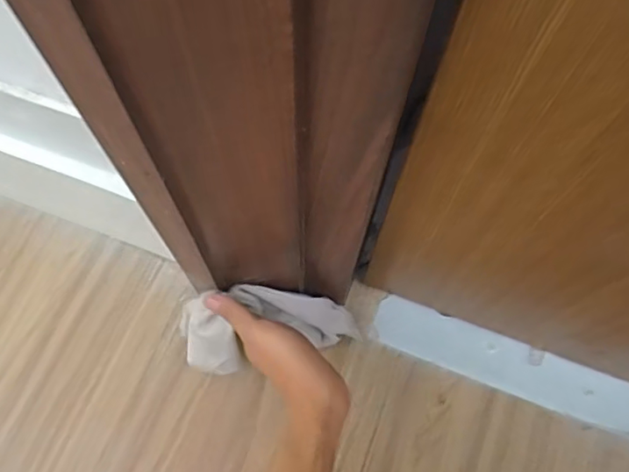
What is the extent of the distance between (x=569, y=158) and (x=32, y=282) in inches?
22.56

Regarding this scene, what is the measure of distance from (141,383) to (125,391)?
0.018m

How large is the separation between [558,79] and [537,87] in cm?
1.1

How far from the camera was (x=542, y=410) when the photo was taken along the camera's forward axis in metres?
0.588

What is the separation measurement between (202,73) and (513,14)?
134 millimetres

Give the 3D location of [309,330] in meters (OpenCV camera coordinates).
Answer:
(-0.005, 0.096, 0.579)

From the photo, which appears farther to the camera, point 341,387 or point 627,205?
point 341,387

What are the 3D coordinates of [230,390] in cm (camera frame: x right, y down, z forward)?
(-8.8, 16.2, 59.6)

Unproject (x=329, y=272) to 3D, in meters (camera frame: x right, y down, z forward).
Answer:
(0.014, 0.034, 0.533)

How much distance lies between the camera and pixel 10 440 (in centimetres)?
57.7

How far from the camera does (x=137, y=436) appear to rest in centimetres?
58.2

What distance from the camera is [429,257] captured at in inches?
19.58

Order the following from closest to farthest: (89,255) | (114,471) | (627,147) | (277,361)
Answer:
(627,147) → (277,361) → (114,471) → (89,255)

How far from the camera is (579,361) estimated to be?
60.0 centimetres

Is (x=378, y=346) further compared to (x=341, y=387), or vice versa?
(x=378, y=346)

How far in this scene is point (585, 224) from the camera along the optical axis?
1.169 ft

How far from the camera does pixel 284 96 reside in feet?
0.866

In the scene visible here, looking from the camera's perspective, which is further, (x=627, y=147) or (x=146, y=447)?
(x=146, y=447)

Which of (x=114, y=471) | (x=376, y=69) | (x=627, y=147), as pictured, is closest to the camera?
(x=376, y=69)

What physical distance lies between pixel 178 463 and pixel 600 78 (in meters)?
0.512

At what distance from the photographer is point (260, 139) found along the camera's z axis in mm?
309

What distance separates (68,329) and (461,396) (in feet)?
1.409

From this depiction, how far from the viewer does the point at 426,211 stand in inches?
16.41
